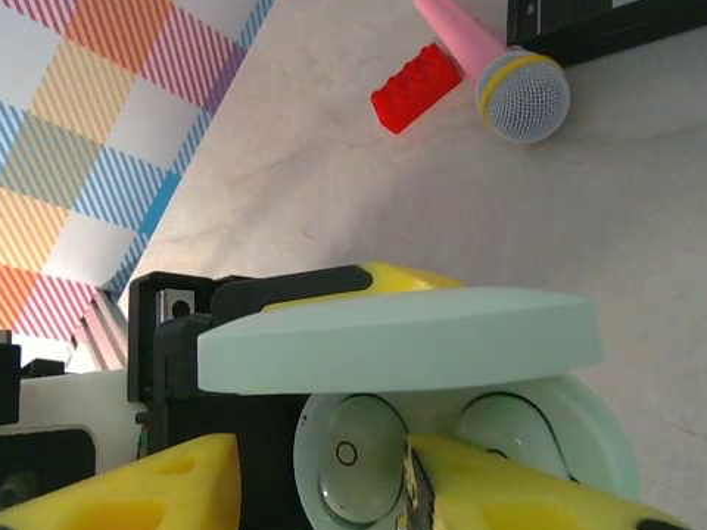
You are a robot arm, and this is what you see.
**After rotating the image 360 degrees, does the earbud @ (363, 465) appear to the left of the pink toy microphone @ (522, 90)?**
yes

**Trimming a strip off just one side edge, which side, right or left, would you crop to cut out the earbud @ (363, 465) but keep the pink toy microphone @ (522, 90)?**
left

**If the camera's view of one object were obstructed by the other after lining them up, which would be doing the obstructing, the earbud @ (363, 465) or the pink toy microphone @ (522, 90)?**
the earbud

